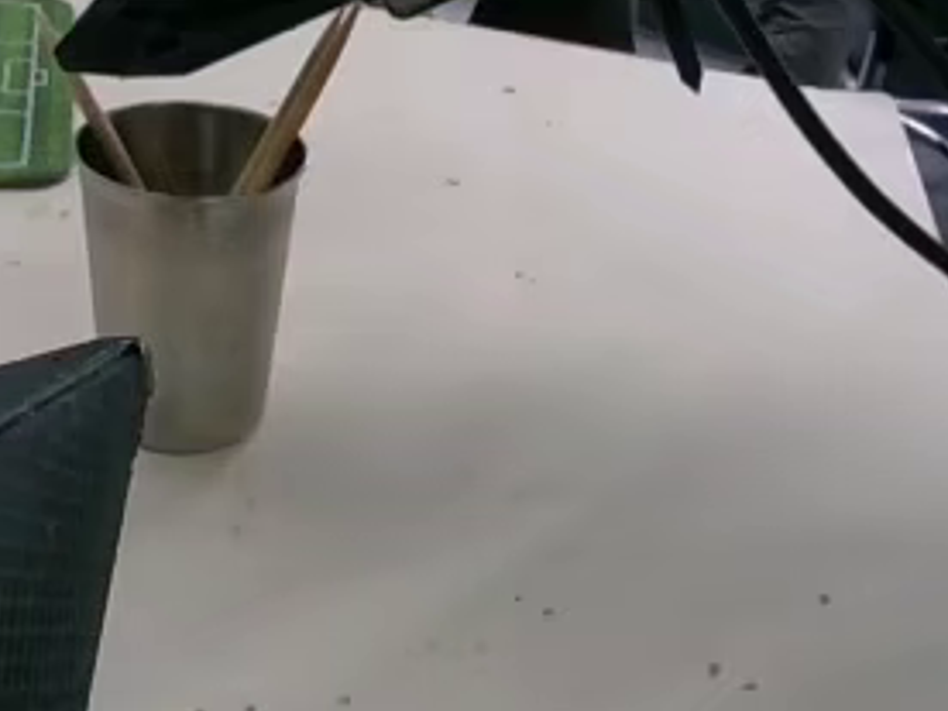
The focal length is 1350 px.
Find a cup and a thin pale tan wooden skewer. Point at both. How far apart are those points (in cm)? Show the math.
Cup: pixel (183, 252), depth ≈ 34.3 cm
Thin pale tan wooden skewer: pixel (283, 132), depth ≈ 35.4 cm
Offset across the image ≈ 4.0 cm
Depth offset = 35.4 − 34.3 = 1.1 cm
Straight-line distance = √(offset across the image² + depth offset²) = √(4.0² + 1.1²) = 4.1 cm
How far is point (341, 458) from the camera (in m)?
0.392
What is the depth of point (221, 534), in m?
0.357
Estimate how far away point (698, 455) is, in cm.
41.8
